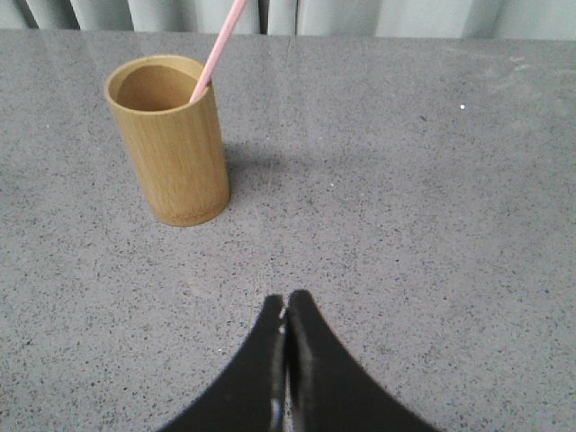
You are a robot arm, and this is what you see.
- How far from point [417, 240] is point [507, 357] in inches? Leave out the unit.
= 4.5
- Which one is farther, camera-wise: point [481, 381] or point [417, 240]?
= point [417, 240]
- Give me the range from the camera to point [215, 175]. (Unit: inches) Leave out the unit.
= 14.9
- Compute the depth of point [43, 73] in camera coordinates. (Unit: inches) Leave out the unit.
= 23.0
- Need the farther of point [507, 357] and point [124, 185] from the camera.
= point [124, 185]
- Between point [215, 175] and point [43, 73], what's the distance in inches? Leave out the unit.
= 14.1
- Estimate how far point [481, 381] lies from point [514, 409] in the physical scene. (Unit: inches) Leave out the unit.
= 1.0
